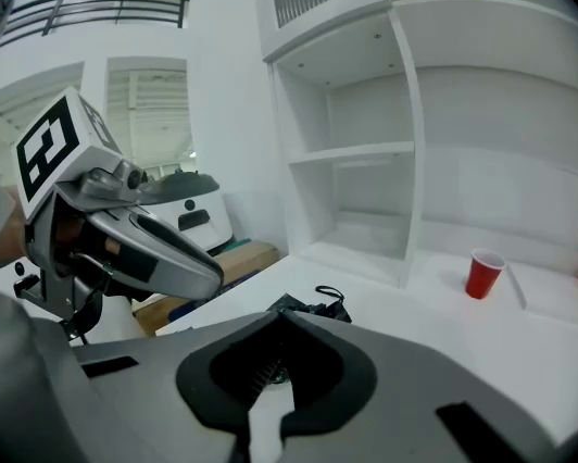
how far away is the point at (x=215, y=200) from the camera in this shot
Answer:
Somewhere near 34.4 inches.
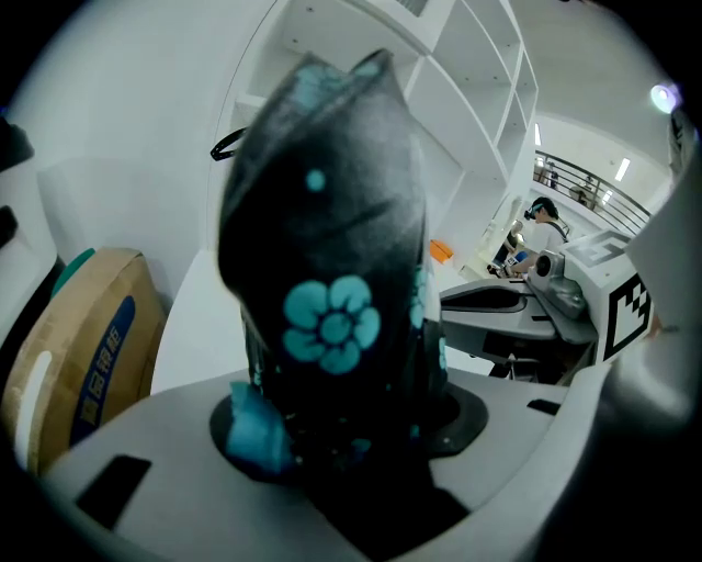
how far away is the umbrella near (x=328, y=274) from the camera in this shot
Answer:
Somewhere near 2.3 inches.
